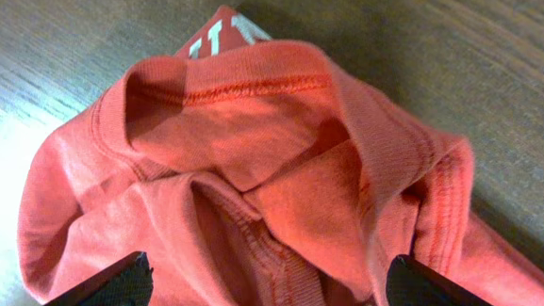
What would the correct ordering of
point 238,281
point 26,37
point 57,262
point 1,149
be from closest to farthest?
1. point 238,281
2. point 57,262
3. point 26,37
4. point 1,149

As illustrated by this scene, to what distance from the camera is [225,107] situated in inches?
4.99

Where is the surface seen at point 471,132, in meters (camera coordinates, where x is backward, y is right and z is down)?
(-0.153, 0.100, -0.010)

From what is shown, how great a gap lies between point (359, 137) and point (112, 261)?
0.129 m

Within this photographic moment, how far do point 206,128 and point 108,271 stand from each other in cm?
6.6

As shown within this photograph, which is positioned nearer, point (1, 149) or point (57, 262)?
point (57, 262)

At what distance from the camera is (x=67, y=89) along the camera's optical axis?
19.0 cm

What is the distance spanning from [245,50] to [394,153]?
0.240ft

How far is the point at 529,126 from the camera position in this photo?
14.8 cm

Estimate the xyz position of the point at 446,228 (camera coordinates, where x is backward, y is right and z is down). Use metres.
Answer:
(-0.113, 0.065, 0.028)

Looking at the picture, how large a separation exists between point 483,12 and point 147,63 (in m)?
0.155

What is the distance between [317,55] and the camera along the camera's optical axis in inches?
4.41

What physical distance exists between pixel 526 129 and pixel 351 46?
0.094 metres

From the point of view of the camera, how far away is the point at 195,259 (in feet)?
0.363

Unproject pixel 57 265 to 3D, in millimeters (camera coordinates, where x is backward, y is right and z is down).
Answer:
(-161, -115, 61)

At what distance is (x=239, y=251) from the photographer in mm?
124

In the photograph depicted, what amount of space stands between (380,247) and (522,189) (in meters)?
0.102

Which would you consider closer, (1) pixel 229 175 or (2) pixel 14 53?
(1) pixel 229 175

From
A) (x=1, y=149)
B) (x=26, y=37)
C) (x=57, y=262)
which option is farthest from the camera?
(x=1, y=149)

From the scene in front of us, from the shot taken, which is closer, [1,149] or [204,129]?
[204,129]

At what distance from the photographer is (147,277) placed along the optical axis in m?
0.092

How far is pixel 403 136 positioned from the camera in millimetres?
91

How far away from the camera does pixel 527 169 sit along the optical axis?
15.3 cm
